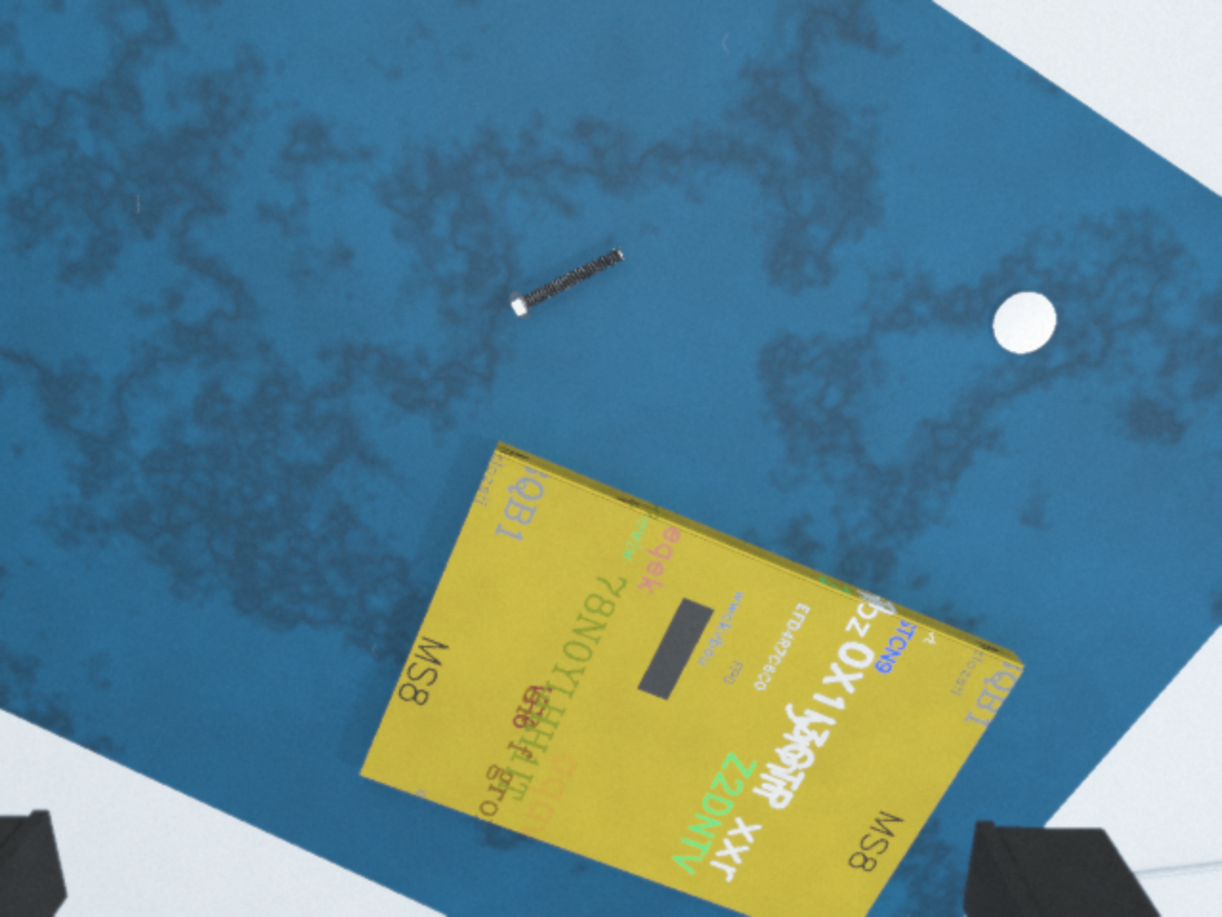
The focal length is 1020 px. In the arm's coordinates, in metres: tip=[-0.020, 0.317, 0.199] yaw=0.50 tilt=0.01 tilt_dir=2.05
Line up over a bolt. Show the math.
Bolt: at (562, 283)
Spot straight below the gripper: (588, 336)
Offset right in the image ≈ -0.008 m
Offset up in the image ≈ 0.018 m
Image right, in the arm's axes = (cos(yaw), sin(yaw)) = (cos(0.50), sin(0.50)) = (0.878, 0.479)
Image up, in the arm's axes = (-sin(yaw), cos(yaw)) = (-0.479, 0.878)
Move = offset right * image right + offset up * image up = -0.008 * (0.878, 0.479) + 0.018 * (-0.479, 0.878) = (-0.016, 0.012) m
Target = tip + move = (-0.020, 0.317) + (-0.016, 0.012) = (-0.036, 0.329) m
Length of the move = sqrt((-0.016)^2 + 0.012^2) = 0.02000 m
Lined up before the move (within 0.02 m)? 0.02000 >= 0.02, so no
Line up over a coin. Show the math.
Coin: at (1024, 321)
Spot straight below the gripper: (588, 336)
Offset right in the image ≈ 0.140 m
Offset up in the image ≈ 0.006 m
Image right, in the arm's axes = (cos(yaw), sin(yaw)) = (cos(0.50), sin(0.50)) = (0.878, 0.479)
Image up, in the arm's axes = (-sin(yaw), cos(yaw)) = (-0.479, 0.878)
Move = offset right * image right + offset up * image up = 0.140 * (0.878, 0.479) + 0.006 * (-0.479, 0.878) = (0.120, 0.072) m
Target = tip + move = (-0.020, 0.317) + (0.120, 0.072) = (0.100, 0.389) m
Length of the move = sqrt(0.120^2 + 0.072^2) = 0.140 m
Lined up before the move (within 0.02 m)? 0.140 >= 0.02, so no
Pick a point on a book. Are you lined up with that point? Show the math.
Book: at (680, 700)
Spot straight below the gripper: (588, 336)
Offset right in the image ≈ 0.032 m
Offset up in the image ≈ -0.129 m
Image right, in the arm's axes = (cos(yaw), sin(yaw)) = (cos(0.50), sin(0.50)) = (0.878, 0.479)
Image up, in the arm's axes = (-sin(yaw), cos(yaw)) = (-0.479, 0.878)
Move = offset right * image right + offset up * image up = 0.032 * (0.878, 0.479) + (-0.129) * (-0.479, 0.878) = (0.090, -0.098) m
Target = tip + move = (-0.020, 0.317) + (0.090, -0.098) = (0.070, 0.219) m
Length of the move = sqrt(0.090^2 + (-0.098)^2) = 0.133 m
Lined up (within 0.02 m)? 0.133 >= 0.02, so no
